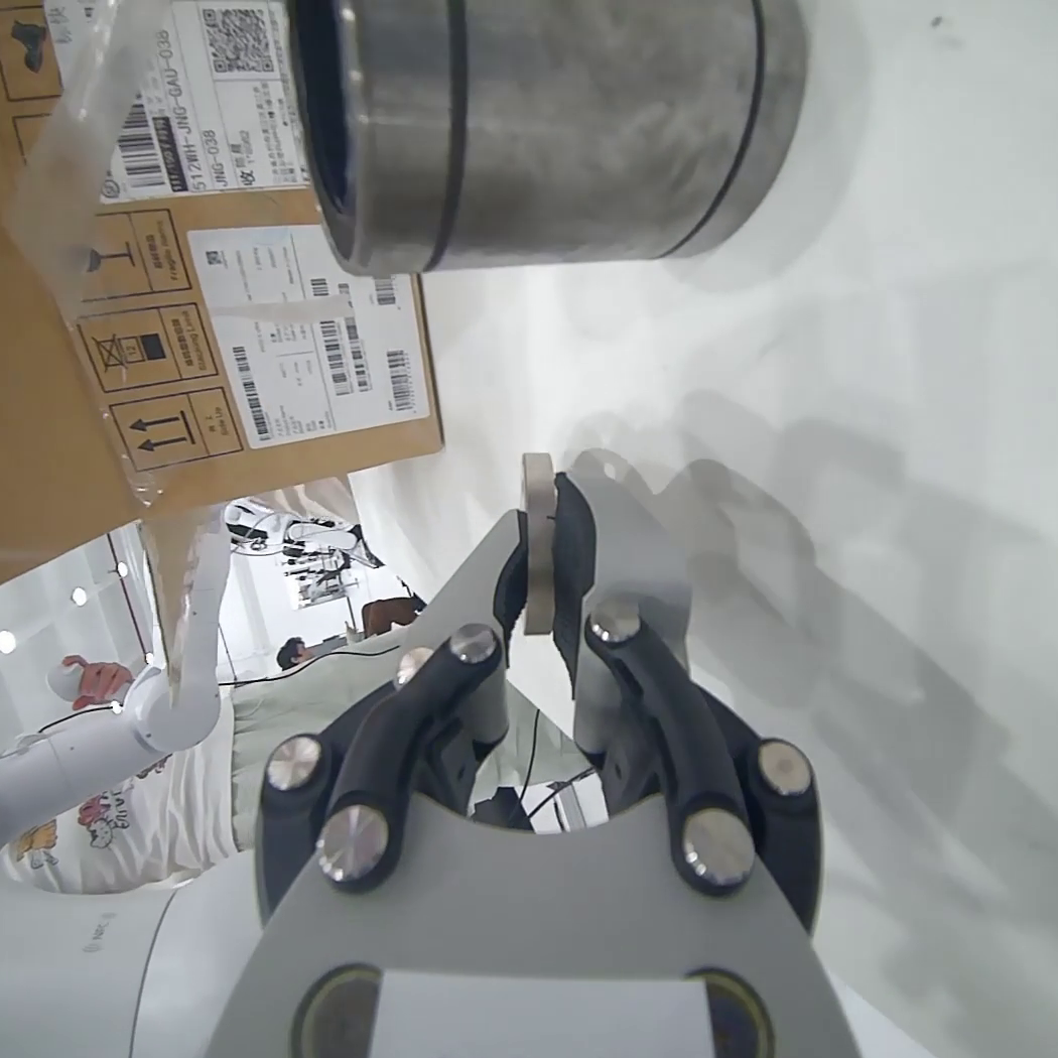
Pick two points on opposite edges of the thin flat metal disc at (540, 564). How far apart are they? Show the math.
Actual size ≈ 4.6 cm
Opposite edges: (539, 453), (542, 635)
Size in pixels = √((542 - 539)² + (635 - 453)²) = 182 px
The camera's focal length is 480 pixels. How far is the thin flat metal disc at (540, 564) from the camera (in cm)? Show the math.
Depth = focal length × actual size / size in pixels = 480 × 4.6 / 182 = 12.1 cm
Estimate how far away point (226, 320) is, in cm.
21.9
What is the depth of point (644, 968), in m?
0.049
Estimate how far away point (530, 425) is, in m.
0.195
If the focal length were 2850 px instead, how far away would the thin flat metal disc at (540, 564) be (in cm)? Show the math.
Depth = focal length × actual size / size in pixels = 2850 × 4.6 / 182 = 72.0 cm
